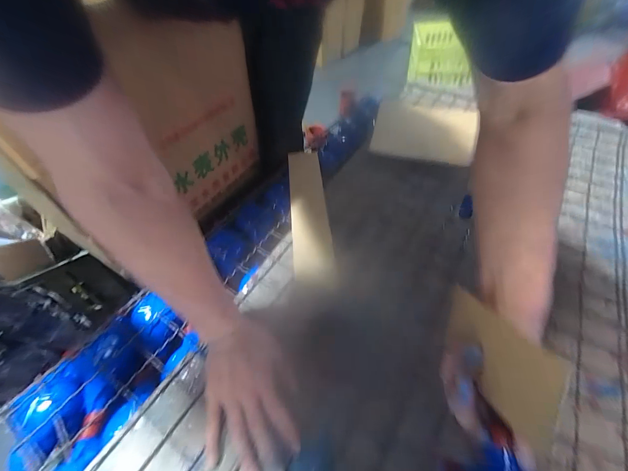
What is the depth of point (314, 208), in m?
0.572
